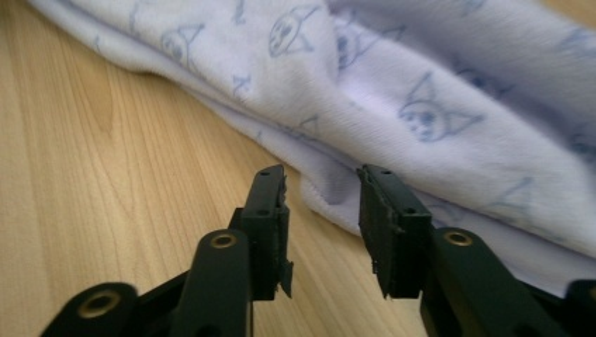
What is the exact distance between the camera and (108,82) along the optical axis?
0.185 m

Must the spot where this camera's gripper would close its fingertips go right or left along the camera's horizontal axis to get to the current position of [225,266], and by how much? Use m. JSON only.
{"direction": "left", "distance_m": 0.023}

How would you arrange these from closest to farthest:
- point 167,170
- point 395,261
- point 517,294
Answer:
point 517,294 → point 395,261 → point 167,170

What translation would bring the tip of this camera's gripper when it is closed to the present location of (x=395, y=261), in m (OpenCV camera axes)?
(0.015, 0.016, -0.038)

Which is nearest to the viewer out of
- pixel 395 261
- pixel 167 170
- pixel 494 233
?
pixel 395 261

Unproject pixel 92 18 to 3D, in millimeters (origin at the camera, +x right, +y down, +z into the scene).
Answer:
(-127, -93, 188)

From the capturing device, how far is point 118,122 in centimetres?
17.3

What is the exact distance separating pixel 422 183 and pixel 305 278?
0.069m

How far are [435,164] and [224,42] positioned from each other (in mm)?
122

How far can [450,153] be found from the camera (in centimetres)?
13.3

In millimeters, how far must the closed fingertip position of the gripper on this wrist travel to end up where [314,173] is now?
41

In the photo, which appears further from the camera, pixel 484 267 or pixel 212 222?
pixel 212 222

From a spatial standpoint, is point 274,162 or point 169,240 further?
point 274,162

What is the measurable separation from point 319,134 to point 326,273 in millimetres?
66

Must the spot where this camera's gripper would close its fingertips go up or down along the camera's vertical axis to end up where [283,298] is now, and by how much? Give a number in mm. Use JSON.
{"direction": "down", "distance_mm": 53}

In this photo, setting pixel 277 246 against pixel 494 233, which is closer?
pixel 277 246

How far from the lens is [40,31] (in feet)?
0.652

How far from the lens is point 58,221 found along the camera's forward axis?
0.477 feet

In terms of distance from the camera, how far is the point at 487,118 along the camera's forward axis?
5.43 inches

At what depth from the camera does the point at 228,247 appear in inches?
2.60

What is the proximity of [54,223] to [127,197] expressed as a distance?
3.4 cm

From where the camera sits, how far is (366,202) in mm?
95

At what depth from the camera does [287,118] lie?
147mm

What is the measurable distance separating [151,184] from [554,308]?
162mm

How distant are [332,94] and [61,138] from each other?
148 mm

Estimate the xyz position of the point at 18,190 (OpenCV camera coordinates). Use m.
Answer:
(-0.138, 0.011, 0.151)

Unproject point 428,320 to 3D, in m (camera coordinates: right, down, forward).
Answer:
(0.031, 0.036, 0.072)
